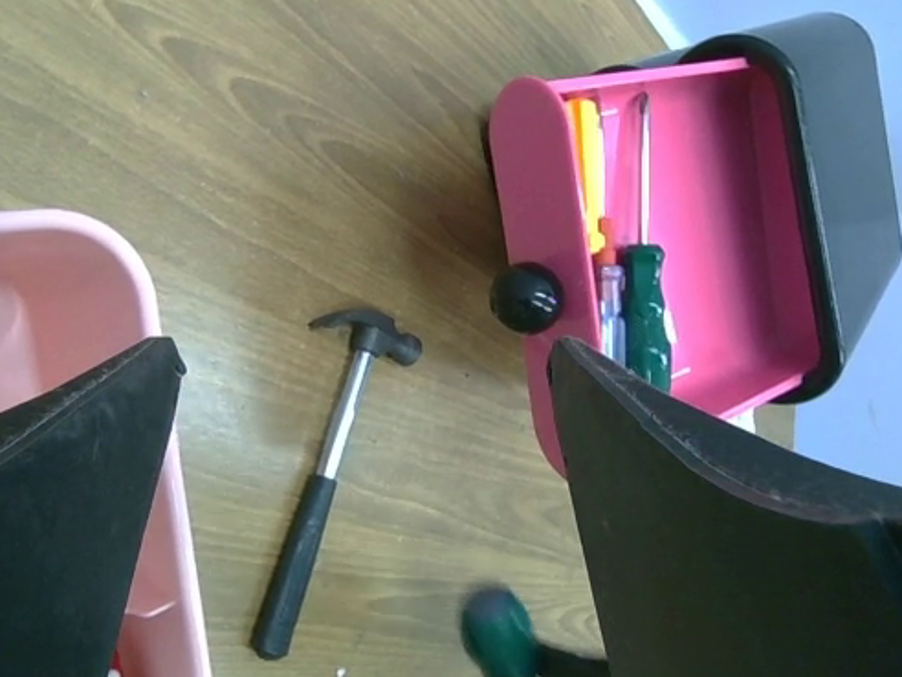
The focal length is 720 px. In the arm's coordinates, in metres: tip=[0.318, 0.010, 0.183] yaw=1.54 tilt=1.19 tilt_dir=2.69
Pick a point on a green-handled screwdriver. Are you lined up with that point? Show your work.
Green-handled screwdriver: pixel (648, 345)
Spot straight below the gripper: (49, 358)
Gap right in the image ~ 0.221 m
Gap up in the image ~ 0.006 m
Image right, in the arm's axes = (cos(yaw), sin(yaw)) = (cos(1.54), sin(1.54)) = (0.031, 1.000)
Image up, in the arm's axes = (-sin(yaw), cos(yaw)) = (-1.000, 0.031)
Move = gap right * image right + gap up * image up = 0.221 * (0.031, 1.000) + 0.006 * (-1.000, 0.031) = (0.001, 0.221) m
Target = tip + move = (0.318, 0.010) + (0.001, 0.221) = (0.319, 0.231) m
Distance to move = sqrt(0.001**2 + 0.221**2) = 0.221 m
Lined up (within 0.02 m)? 0.221 >= 0.02, so no
